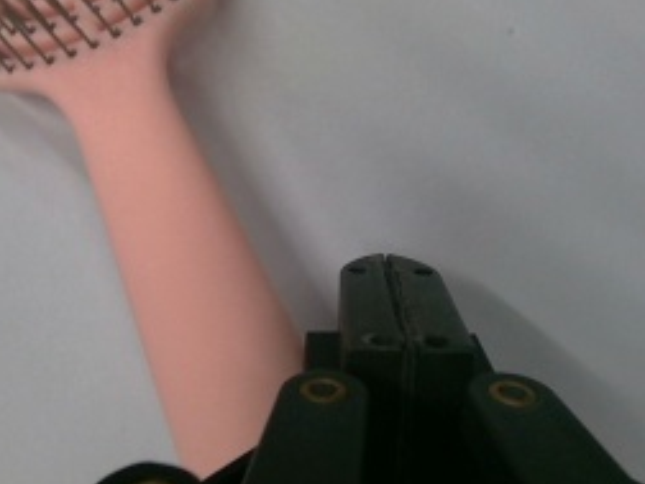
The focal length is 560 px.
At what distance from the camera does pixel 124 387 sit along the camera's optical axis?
11.5 centimetres

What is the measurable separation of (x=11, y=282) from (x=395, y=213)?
3.37 inches

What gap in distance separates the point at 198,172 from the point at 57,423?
0.06m

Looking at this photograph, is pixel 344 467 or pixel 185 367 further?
pixel 185 367

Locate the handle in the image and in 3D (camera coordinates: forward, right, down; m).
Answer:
(172, 259), at (0.090, -0.024, 0.003)

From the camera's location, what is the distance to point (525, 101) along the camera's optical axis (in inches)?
4.91

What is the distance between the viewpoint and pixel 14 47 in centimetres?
12.5

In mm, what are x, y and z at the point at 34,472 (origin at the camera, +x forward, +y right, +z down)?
(111, -58, 47)

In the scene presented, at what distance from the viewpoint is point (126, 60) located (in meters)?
0.12

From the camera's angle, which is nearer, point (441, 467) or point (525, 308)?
point (441, 467)

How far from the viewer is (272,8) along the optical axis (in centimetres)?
13.6

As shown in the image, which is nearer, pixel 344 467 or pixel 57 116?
pixel 344 467

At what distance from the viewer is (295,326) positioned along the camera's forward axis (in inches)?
3.76

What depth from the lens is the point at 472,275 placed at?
0.379ft

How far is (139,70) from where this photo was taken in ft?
0.40

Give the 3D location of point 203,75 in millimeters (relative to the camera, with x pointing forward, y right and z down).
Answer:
(133, -28, -39)

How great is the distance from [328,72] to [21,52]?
69mm

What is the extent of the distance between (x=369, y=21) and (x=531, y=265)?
0.07 meters
